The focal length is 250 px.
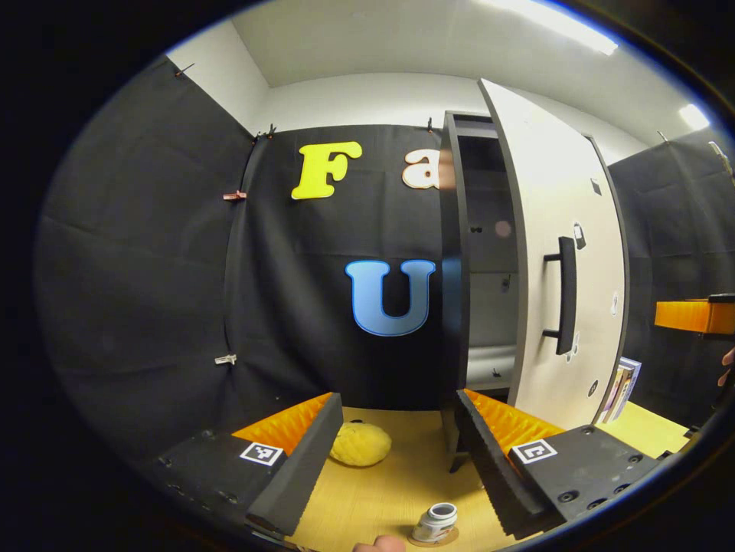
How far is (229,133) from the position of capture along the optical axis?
0.76 meters

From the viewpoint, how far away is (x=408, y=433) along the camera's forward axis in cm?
65.6

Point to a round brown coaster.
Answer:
(444, 540)

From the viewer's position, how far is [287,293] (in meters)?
0.90

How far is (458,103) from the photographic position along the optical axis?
0.97 meters

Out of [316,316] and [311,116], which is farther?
[311,116]

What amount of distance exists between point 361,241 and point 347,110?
86.9 cm

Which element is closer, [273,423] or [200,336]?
[273,423]

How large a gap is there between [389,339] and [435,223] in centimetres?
51.9

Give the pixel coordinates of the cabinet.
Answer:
(455, 261)

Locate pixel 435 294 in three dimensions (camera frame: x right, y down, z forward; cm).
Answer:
(24.2, 7.7, 85.1)

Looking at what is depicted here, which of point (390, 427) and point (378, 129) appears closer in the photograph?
point (390, 427)

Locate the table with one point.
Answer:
(382,498)

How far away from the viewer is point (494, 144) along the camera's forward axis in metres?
0.44

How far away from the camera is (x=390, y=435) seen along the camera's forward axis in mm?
650

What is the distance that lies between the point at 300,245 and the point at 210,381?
68.5 cm

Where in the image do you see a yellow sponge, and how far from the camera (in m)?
(360, 445), 0.486 m

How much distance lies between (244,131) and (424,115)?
90.2cm

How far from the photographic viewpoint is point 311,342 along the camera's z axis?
0.89m

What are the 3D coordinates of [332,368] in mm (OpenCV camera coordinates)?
(-143, 404, 885)

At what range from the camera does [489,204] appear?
2.143ft
